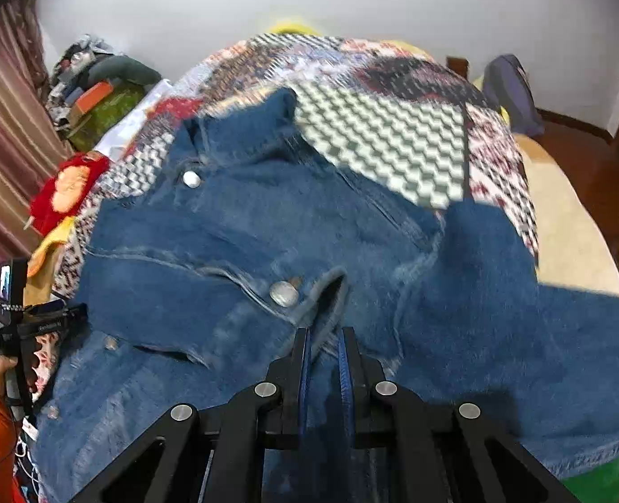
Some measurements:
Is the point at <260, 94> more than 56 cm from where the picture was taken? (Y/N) N
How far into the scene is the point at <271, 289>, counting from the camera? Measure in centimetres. 19.2 cm
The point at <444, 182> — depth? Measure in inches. 9.5 in
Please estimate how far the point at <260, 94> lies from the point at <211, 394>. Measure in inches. 15.3 in
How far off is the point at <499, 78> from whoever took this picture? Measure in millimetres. 901 mm
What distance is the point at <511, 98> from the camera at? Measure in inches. 35.3 in
